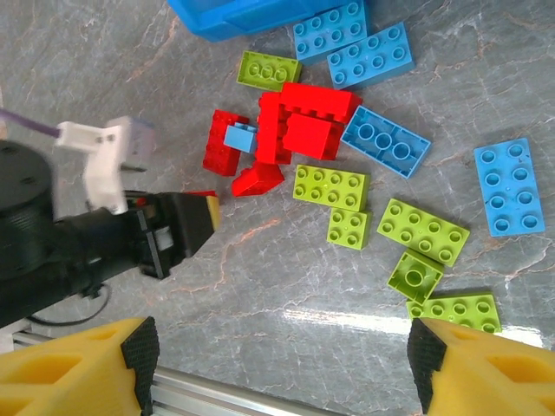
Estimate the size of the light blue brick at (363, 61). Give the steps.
Physical size ~ 6.3 cm
Endpoints: (330, 73), (408, 45)
Size in pixels = sqrt((408 - 330)**2 + (73 - 45)**2) = 83 px
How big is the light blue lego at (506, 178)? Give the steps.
Physical size ~ 6.3 cm
Endpoints: (499, 143), (518, 234)
Size in pixels = sqrt((518 - 499)**2 + (234 - 143)**2) = 93 px
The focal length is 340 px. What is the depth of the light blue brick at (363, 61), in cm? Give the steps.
Distance = focal length * physical size / size in pixels = 340 * 6.3 / 83 = 25.8 cm
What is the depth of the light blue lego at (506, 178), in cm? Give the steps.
Distance = focal length * physical size / size in pixels = 340 * 6.3 / 93 = 23.0 cm
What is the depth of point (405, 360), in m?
0.293
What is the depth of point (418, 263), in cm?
26.9
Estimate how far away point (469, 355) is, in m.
0.068
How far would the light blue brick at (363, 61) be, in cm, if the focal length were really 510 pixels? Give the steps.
Distance = focal length * physical size / size in pixels = 510 * 6.3 / 83 = 38.7 cm
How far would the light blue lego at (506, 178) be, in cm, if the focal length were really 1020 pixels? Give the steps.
Distance = focal length * physical size / size in pixels = 1020 * 6.3 / 93 = 69.1 cm
